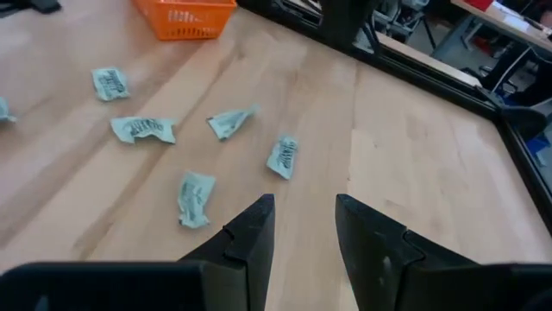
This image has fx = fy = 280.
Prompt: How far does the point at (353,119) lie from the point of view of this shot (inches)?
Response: 15.6 inches.

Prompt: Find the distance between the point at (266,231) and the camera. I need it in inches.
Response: 3.1 inches.

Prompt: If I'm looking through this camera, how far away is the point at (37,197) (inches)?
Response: 8.0 inches.

